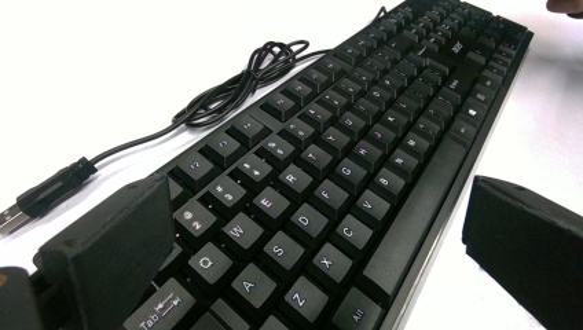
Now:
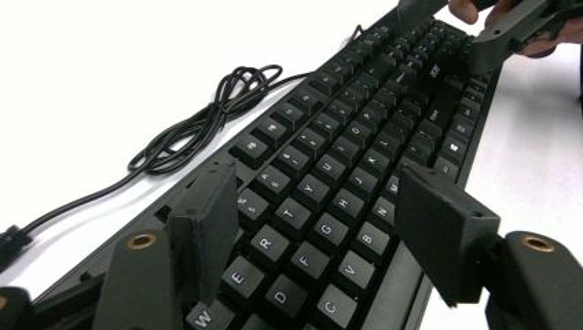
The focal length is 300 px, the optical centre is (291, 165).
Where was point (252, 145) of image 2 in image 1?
[281, 101]
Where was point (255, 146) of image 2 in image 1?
[283, 103]
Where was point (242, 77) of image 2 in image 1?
[272, 51]
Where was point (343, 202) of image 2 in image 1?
[362, 151]
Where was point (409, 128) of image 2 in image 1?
[428, 94]
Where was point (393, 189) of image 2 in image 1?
[411, 143]
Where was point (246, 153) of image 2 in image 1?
[276, 108]
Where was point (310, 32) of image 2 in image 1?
[335, 14]
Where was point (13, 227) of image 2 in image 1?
[82, 158]
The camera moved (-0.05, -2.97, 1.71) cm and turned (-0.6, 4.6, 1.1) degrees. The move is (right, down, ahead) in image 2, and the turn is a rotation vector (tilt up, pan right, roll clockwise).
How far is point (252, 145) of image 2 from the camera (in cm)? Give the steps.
Same point in image 1: (281, 101)
Lens distortion: small
Without the rotation = (281, 101) rotated by (0.6, -4.6, -1.1) degrees = (255, 98)
Shift in y = 98 - 145 = -47 px
Pixels from centre = 98 - 165 = -67 px
Depth = (focal length · move down - pixels from centre · move ahead) / shift = (300 · (-2.97) - (-67) · 1.71) / (-47) = (-891 - (-114.57)) / (-47) = -776.43 / (-47) = 16.5 cm
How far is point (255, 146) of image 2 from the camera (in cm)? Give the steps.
Same point in image 1: (283, 103)
Lens distortion: small
Without the rotation = (283, 103) rotated by (0.6, -4.6, -1.1) degrees = (258, 100)
Shift in y = 100 - 146 = -46 px
Pixels from centre = 100 - 165 = -65 px
Depth = (focal length · move down - pixels from centre · move ahead) / shift = (300 · (-2.97) - (-65) · 1.71) / (-46) = (-891 - (-111.15)) / (-46) = -779.85 / (-46) = 17.0 cm
